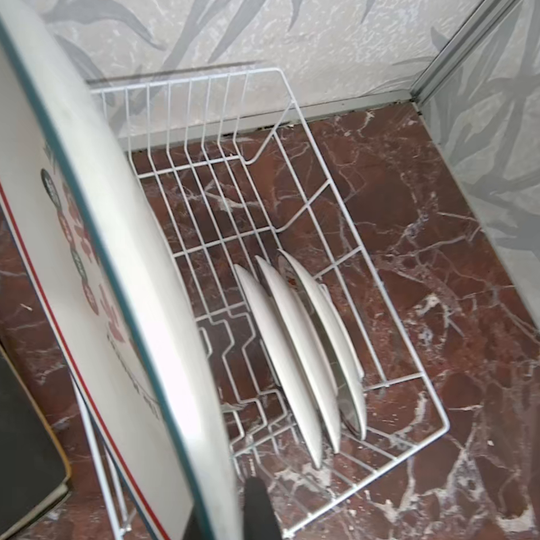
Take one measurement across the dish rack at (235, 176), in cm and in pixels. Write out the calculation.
Actual size ≈ 54.8 cm
Edges: (171, 78), (363, 489)
Size in the image = √((363 − 171)² + (489 − 78)²) = 454 px
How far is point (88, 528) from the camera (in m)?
0.386
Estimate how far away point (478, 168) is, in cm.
73.2
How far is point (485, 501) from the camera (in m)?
0.512
